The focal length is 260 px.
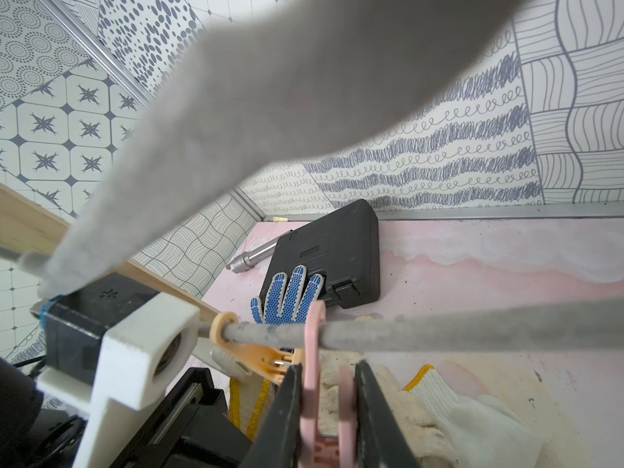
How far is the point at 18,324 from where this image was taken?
0.616m

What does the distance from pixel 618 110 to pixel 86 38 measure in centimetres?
100.0

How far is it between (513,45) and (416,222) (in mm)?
266

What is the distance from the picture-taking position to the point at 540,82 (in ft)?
0.847

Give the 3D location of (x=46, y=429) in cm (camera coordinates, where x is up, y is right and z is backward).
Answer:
(-10.3, -14.9, -15.7)

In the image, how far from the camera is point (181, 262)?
0.820 meters

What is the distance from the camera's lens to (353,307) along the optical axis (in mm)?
429

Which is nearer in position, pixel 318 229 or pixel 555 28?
pixel 555 28

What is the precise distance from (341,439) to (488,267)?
34.2 cm

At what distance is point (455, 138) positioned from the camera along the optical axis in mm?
353

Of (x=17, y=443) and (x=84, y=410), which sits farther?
(x=17, y=443)

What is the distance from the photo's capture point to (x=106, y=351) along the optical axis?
98 mm

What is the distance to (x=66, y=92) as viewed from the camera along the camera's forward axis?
652mm

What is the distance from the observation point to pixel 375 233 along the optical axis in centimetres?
47.5

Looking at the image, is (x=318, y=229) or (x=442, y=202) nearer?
(x=442, y=202)

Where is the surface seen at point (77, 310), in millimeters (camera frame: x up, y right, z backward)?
(-26, -86, -101)

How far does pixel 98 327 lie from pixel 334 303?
35.2 cm

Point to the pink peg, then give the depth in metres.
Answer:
[313,351], 0.079 metres
